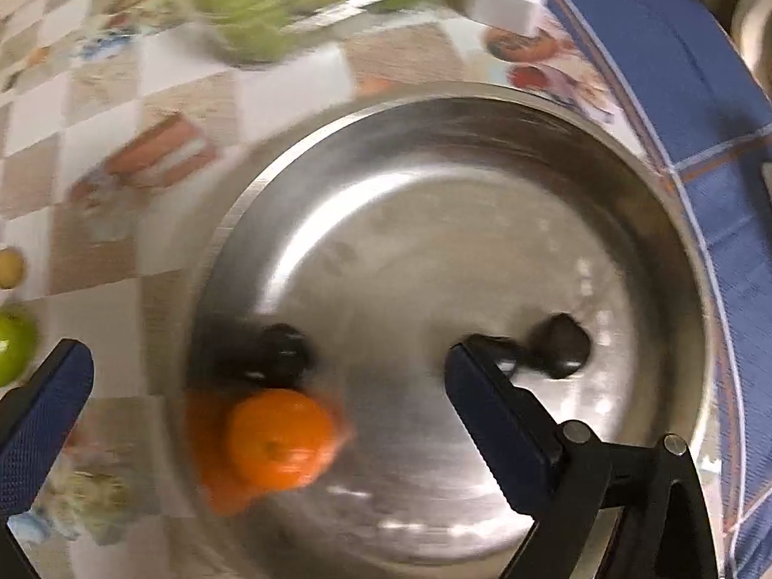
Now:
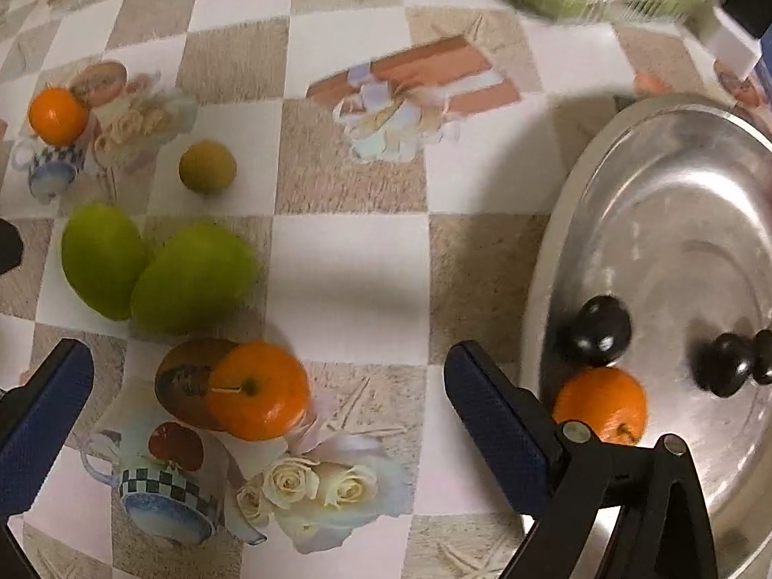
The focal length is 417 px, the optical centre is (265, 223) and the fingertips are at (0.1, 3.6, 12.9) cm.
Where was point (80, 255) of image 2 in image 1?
out of view
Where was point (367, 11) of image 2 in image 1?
[112, 112]
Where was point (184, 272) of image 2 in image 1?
out of view
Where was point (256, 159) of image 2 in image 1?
[38, 256]
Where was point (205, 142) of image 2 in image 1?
[8, 249]
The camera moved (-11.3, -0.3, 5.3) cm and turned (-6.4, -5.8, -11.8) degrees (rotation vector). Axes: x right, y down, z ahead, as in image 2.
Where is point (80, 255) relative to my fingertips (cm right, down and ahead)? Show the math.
Same point in image 1: out of view, so can't triangulate
Depth by eye: about 16.5 cm
Right of the camera: about -7.9 cm
Down from the camera: about 1.3 cm
Offset = (right, down, depth) - fingertips = (-7.9, 1.3, 16.5) - (0.1, 3.6, 12.9) = (-8.0, -2.3, 3.6) cm
Between the fingers? no
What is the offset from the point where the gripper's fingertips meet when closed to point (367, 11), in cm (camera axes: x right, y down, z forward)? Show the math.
Same point in image 1: (112, 112)
Lens distortion: too large to triangulate
Depth by eye: about 20.4 cm
Right of the camera: about 5.6 cm
Down from the camera: about -11.7 cm
Offset = (right, down, depth) - fingertips = (5.6, -11.7, 20.4) - (0.1, 3.6, 12.9) = (5.5, -15.3, 7.5) cm
Between the fingers? no
